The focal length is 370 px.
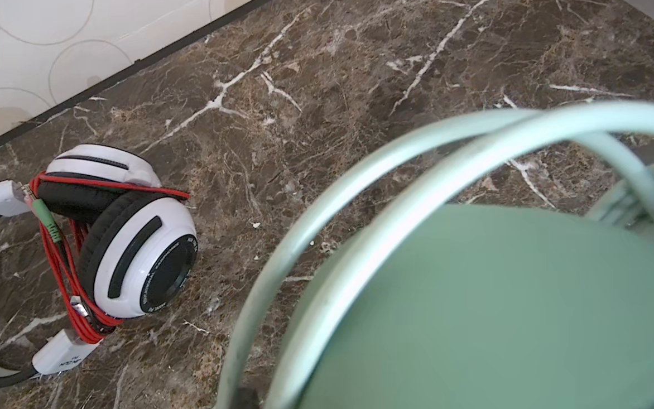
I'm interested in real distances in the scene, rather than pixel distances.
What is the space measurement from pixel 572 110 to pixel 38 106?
20.46 inches

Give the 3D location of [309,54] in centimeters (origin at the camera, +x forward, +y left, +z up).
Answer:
(45.5, 2.4, 17.1)

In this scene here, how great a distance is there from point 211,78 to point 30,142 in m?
0.213

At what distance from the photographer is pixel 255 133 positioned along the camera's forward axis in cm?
40.4

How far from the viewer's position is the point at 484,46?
48.2 centimetres

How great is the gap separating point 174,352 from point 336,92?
0.306 meters

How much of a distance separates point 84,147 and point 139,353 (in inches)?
6.69

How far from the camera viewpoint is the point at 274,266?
0.305ft

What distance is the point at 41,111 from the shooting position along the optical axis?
1.334 feet

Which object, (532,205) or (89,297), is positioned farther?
(532,205)

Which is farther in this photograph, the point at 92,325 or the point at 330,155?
the point at 330,155

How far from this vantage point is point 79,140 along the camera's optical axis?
1.240ft

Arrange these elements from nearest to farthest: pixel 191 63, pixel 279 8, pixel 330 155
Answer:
pixel 330 155 < pixel 191 63 < pixel 279 8

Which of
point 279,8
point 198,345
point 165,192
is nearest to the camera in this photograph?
point 165,192

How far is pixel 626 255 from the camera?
0.246 ft

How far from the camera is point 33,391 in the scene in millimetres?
283

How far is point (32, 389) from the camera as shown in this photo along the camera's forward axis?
0.931 feet

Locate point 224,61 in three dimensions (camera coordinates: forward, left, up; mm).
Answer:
(439, 127, 163)

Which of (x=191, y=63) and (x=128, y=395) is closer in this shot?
(x=128, y=395)

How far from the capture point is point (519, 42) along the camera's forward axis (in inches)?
19.24

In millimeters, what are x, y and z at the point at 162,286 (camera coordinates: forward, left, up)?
(278, 130, -60)

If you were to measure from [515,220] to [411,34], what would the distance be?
45.4 cm

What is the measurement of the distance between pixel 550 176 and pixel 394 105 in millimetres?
167
